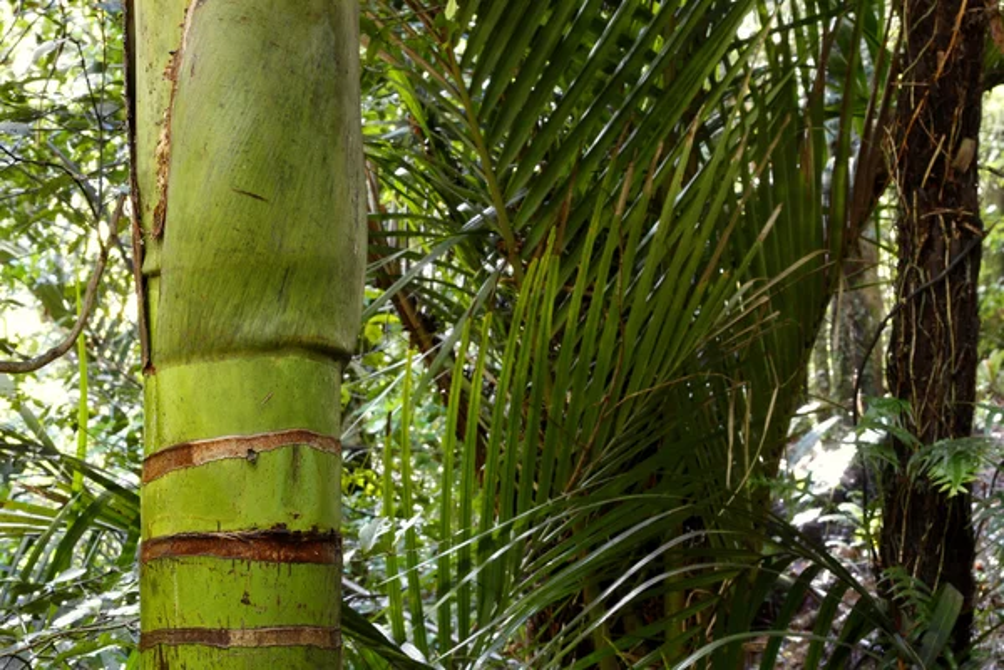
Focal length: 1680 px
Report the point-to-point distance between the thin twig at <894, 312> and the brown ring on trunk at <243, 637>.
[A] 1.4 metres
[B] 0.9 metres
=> A
